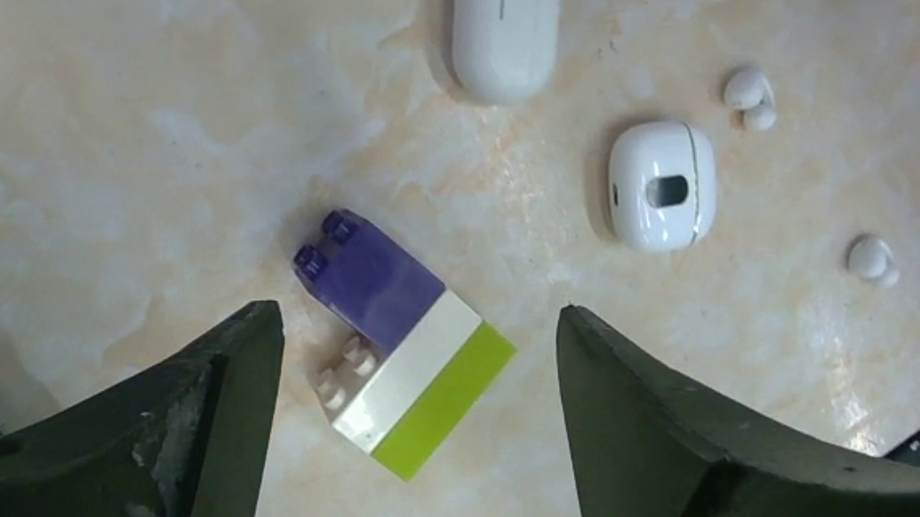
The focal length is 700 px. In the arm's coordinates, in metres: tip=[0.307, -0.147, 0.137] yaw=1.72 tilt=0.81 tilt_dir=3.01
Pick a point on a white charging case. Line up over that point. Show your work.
White charging case: at (505, 28)
Where the gripper would land: (340, 266)
Gap right in the image ~ 0.061 m
Gap up in the image ~ 0.083 m
Image right, in the arm's axes = (cos(yaw), sin(yaw)) = (cos(1.72), sin(1.72)) = (-0.149, 0.989)
Image up, in the arm's axes = (-sin(yaw), cos(yaw)) = (-0.989, -0.149)
Move = gap right * image right + gap up * image up = 0.061 * (-0.149, 0.989) + 0.083 * (-0.989, -0.149) = (-0.091, 0.048) m
Goal = tip + move = (0.307, -0.147) + (-0.091, 0.048) = (0.216, -0.099) m
Distance to move = sqrt((-0.091)**2 + 0.048**2) = 0.103 m
Lined up before the move (within 0.02 m)? 0.103 >= 0.02, so no
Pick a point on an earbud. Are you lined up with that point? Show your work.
Earbud: at (747, 96)
Where the gripper would land: (340, 266)
Gap right in the image ~ 0.181 m
Gap up in the image ~ 0.064 m
Image right, in the arm's axes = (cos(yaw), sin(yaw)) = (cos(1.72), sin(1.72)) = (-0.149, 0.989)
Image up, in the arm's axes = (-sin(yaw), cos(yaw)) = (-0.989, -0.149)
Move = gap right * image right + gap up * image up = 0.181 * (-0.149, 0.989) + 0.064 * (-0.989, -0.149) = (-0.090, 0.169) m
Goal = tip + move = (0.307, -0.147) + (-0.090, 0.169) = (0.217, 0.022) m
Distance to move = sqrt((-0.090)**2 + 0.169**2) = 0.191 m
Lined up (within 0.02 m)? 0.191 >= 0.02, so no
